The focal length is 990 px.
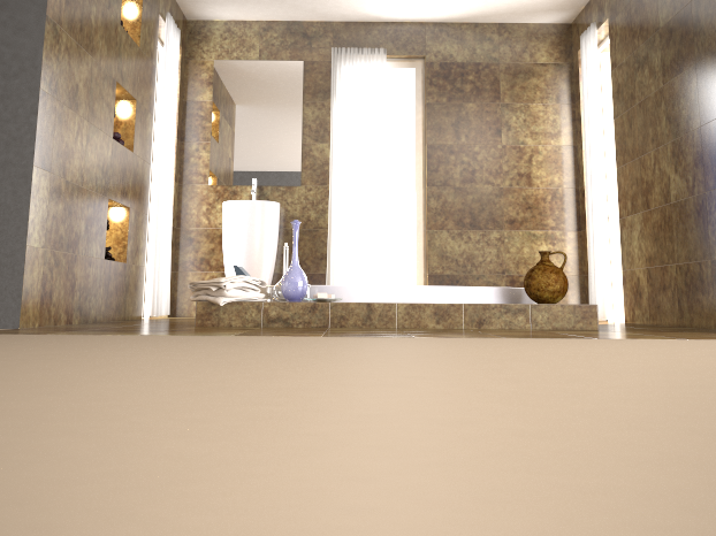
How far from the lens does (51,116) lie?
471 cm

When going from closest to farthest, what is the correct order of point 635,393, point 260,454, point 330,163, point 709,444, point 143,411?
point 260,454 < point 709,444 < point 143,411 < point 635,393 < point 330,163

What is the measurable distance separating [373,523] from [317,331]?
12.4 ft

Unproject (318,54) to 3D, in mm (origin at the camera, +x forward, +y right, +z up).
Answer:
(8370, -342, 1810)

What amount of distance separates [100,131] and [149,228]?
2504mm

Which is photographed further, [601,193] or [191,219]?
[191,219]

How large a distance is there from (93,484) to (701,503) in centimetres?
39

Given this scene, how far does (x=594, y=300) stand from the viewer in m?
7.74

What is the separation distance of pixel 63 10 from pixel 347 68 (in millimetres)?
3853

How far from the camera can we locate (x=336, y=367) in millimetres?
1990

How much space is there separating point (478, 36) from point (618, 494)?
8.03 metres

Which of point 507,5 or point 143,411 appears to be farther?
point 507,5

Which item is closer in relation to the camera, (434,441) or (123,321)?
(434,441)

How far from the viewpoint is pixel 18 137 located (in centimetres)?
450

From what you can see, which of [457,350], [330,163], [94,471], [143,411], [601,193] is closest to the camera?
[94,471]

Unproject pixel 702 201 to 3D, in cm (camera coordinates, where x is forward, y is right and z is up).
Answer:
(543, 186, 36)

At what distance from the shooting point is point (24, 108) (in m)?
4.50

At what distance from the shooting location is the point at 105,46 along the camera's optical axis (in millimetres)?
5640

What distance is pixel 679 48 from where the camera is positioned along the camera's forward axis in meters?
5.65

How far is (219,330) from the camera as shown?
441 cm

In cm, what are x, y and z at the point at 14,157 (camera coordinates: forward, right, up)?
(450, -156, 50)

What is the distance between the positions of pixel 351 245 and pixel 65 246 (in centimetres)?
348

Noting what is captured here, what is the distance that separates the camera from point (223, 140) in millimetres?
8334
